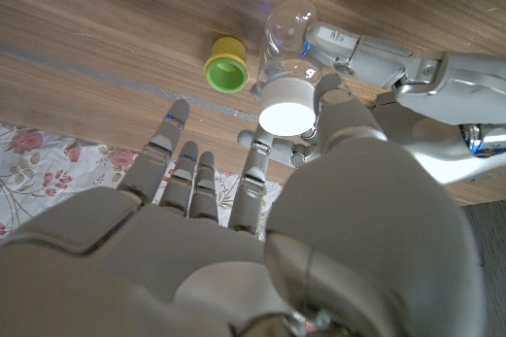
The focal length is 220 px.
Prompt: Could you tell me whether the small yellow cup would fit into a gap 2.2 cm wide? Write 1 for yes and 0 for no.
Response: 0

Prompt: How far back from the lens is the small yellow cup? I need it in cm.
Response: 25.6 cm

